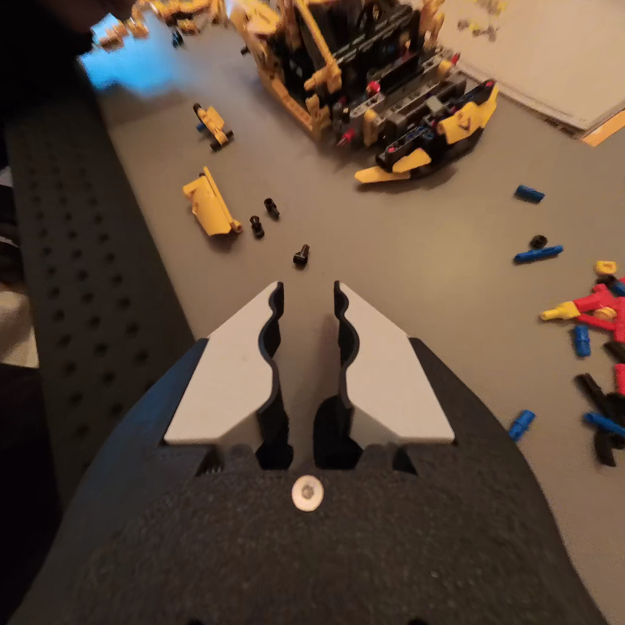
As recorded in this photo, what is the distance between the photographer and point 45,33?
10.98 inches

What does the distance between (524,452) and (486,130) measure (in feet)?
0.703

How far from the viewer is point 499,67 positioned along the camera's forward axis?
207 millimetres

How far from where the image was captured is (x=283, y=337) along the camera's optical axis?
171 mm

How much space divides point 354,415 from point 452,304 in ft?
0.393

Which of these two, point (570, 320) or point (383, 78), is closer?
point (570, 320)

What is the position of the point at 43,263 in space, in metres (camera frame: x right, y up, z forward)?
(-0.209, 0.038, 0.204)

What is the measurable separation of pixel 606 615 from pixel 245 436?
17.2 cm

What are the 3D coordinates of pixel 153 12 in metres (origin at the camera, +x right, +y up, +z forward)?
(-0.207, 0.391, 0.342)

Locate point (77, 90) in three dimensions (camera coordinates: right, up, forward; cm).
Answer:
(-25.5, 24.1, 28.5)

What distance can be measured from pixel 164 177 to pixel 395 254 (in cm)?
21.8

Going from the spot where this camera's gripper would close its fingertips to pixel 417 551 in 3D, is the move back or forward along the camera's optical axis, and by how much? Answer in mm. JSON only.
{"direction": "back", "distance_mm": 110}

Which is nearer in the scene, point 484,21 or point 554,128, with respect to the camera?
point 554,128

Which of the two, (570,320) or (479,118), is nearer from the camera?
(570,320)

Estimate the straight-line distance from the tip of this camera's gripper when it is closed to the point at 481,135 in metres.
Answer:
0.175

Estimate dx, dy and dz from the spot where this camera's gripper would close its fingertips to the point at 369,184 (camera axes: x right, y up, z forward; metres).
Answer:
(0.044, 0.081, 0.045)

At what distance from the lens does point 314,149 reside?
218 mm

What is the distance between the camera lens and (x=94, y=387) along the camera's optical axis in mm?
161

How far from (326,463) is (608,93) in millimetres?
310

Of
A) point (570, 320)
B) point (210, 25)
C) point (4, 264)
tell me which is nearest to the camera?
point (570, 320)

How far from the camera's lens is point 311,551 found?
0.139 ft

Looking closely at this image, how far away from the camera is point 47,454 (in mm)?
164

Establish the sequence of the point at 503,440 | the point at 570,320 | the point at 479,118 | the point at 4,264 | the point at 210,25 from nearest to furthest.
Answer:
the point at 503,440 < the point at 570,320 < the point at 479,118 < the point at 4,264 < the point at 210,25

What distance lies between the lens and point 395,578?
0.040 m

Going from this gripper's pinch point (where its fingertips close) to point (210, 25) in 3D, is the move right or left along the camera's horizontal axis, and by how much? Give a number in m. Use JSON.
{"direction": "left", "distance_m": 0.119}

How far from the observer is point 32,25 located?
271mm

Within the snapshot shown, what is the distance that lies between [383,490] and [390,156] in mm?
191
